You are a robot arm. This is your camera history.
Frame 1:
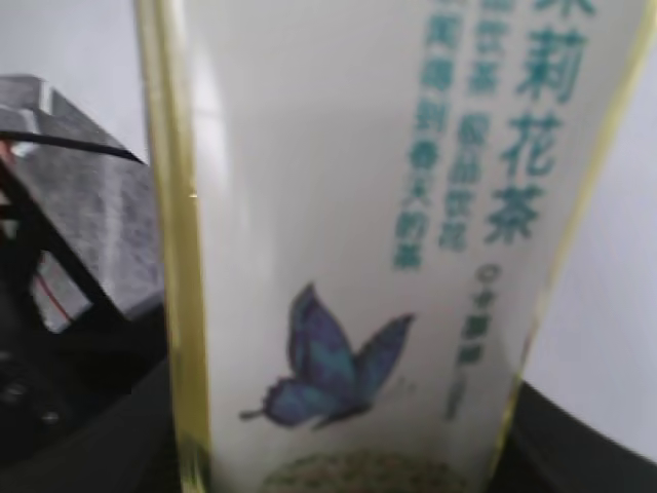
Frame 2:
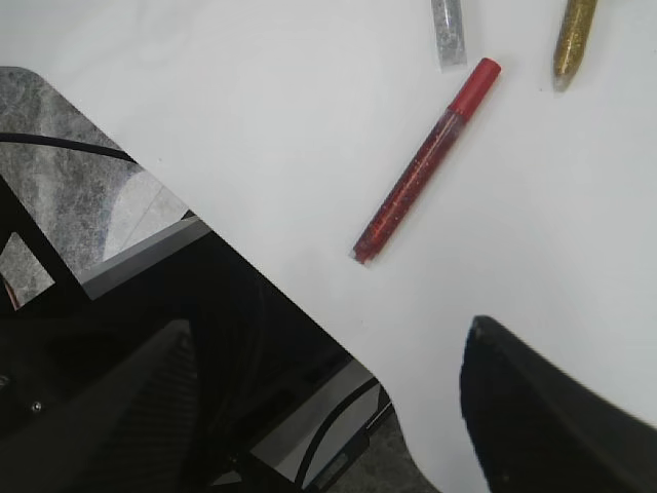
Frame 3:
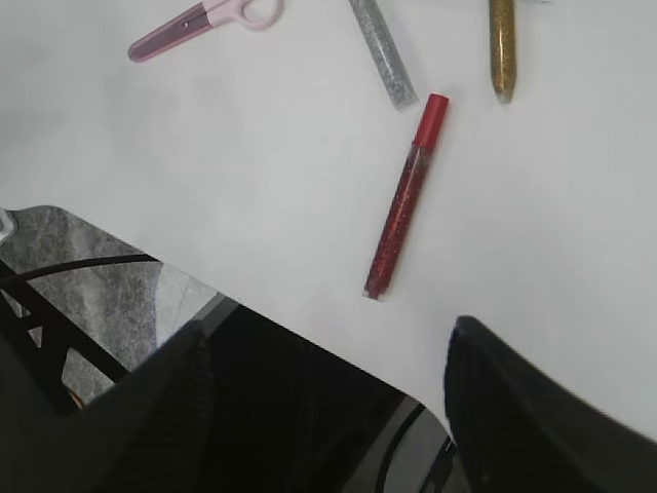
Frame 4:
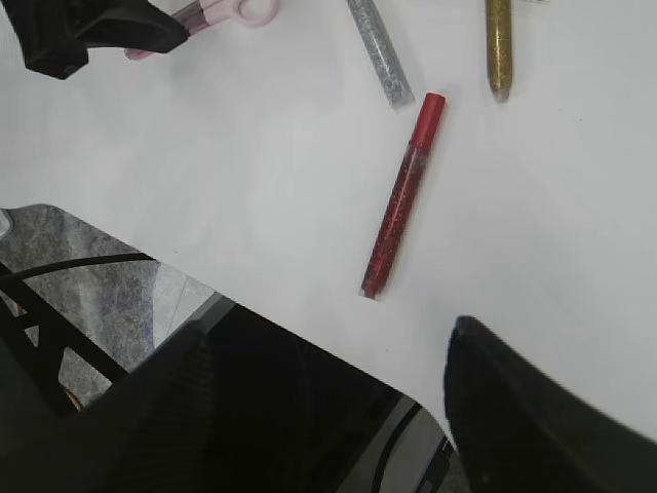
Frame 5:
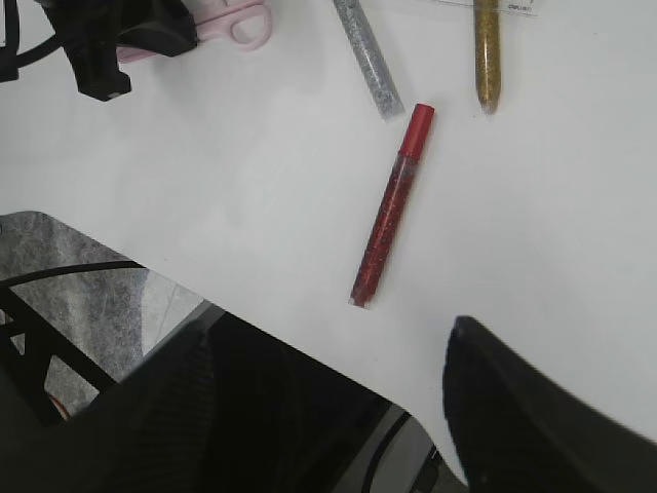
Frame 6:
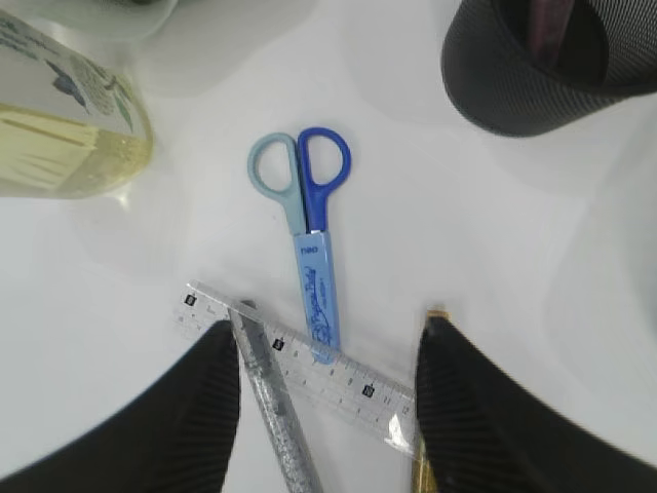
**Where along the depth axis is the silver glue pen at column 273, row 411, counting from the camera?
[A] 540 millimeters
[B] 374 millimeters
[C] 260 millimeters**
[C] 260 millimeters

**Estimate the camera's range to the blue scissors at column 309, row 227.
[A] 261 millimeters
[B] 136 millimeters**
[A] 261 millimeters

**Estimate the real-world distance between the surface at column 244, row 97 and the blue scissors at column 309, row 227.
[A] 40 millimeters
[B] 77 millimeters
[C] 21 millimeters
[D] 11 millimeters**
[B] 77 millimeters

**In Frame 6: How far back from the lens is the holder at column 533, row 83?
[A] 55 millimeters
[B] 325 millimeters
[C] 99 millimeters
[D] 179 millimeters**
[D] 179 millimeters

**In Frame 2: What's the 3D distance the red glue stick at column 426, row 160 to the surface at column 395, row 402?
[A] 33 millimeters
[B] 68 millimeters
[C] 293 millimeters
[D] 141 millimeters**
[D] 141 millimeters

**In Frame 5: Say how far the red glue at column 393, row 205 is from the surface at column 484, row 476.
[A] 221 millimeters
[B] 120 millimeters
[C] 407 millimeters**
[A] 221 millimeters

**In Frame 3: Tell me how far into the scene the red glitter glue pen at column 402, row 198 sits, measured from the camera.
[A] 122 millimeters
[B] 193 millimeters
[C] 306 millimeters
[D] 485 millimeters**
[C] 306 millimeters

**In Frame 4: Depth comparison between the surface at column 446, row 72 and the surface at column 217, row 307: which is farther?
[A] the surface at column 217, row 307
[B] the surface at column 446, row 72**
[A] the surface at column 217, row 307

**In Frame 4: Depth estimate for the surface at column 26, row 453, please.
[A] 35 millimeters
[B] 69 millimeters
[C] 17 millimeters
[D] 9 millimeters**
[B] 69 millimeters

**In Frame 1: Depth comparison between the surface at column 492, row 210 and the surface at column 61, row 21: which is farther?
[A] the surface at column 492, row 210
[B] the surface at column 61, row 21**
[B] the surface at column 61, row 21

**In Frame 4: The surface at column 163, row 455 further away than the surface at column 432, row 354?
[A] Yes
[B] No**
[B] No

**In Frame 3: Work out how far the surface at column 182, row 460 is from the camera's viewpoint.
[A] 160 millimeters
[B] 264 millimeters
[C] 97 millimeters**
[C] 97 millimeters

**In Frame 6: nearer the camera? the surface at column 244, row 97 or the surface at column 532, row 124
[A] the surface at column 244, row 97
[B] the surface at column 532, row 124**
[B] the surface at column 532, row 124

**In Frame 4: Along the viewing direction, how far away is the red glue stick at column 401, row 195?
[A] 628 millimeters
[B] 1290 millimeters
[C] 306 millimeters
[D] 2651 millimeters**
[C] 306 millimeters

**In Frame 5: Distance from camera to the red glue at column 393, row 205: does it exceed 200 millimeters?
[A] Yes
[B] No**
[A] Yes

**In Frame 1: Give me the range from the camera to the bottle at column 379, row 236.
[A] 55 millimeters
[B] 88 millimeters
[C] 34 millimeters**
[A] 55 millimeters

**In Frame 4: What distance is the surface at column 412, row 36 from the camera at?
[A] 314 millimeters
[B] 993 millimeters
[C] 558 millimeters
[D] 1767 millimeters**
[A] 314 millimeters

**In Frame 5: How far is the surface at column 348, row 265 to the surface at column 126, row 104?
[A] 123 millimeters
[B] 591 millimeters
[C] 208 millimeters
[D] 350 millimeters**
[C] 208 millimeters

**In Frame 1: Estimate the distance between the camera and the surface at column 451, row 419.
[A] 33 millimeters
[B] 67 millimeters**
[B] 67 millimeters

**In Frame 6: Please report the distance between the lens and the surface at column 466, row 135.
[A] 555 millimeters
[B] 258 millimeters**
[B] 258 millimeters

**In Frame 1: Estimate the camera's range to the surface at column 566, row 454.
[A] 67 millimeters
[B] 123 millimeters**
[A] 67 millimeters

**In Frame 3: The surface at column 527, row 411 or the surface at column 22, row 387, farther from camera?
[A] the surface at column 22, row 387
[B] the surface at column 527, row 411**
[A] the surface at column 22, row 387

